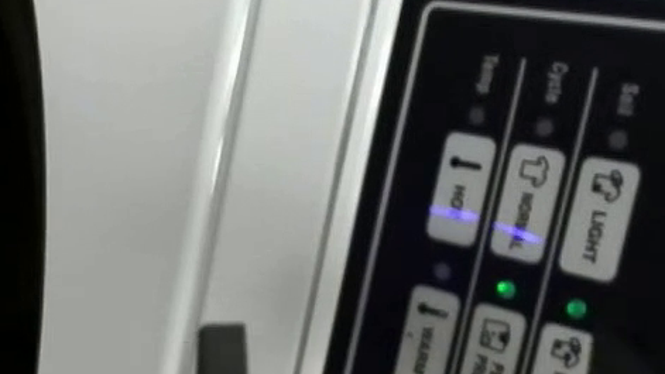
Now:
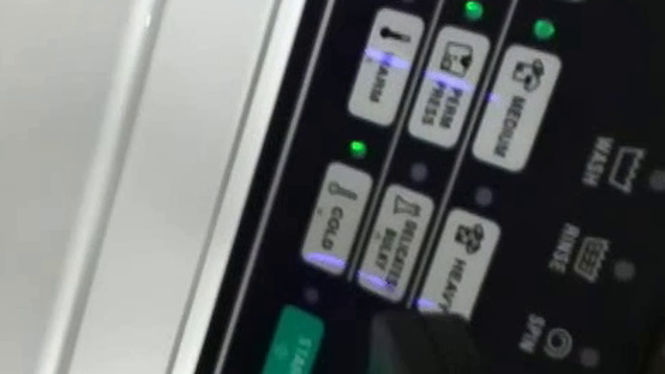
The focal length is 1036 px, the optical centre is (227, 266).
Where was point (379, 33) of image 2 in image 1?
[416, 309]
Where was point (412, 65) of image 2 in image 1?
[453, 340]
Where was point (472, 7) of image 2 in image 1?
[504, 287]
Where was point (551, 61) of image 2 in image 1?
[587, 339]
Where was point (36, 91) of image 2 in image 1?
[91, 350]
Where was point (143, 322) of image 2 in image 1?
out of view
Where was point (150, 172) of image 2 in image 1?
out of view
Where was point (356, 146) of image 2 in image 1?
out of view
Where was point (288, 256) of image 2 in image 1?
out of view
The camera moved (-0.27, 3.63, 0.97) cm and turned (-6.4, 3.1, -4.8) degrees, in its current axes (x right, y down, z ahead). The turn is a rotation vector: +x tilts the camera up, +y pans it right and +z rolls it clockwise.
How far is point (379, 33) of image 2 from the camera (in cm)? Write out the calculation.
In image 1: (416, 309)
Lens distortion: small
Without the rotation = (416, 309) rotated by (6.4, -3.1, 4.8) degrees = (359, 207)
Disparity in y = 207 − 33 = 174 px
Pixels from centre = 207 − 266 = -59 px
Depth = (focal length × move down − pixels from centre × move ahead) / disparity = (1036 × 3.63 − (-59) × 0.97) / 174 = (3760.68 − (-57.23)) / 174 = 3817.91 / 174 = 21.9 cm
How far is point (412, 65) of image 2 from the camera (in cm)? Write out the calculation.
In image 1: (453, 340)
Lens distortion: small
Without the rotation = (453, 340) rotated by (6.4, -3.1, 4.8) degrees = (392, 240)
Disparity in y = 240 − 65 = 175 px
Pixels from centre = 240 − 266 = -26 px
Depth = (focal length × move down − pixels from centre × move ahead) / disparity = (1036 × 3.63 − (-26) × 0.97) / 175 = (3760.68 − (-25.22)) / 175 = 3785.9 / 175 = 21.6 cm
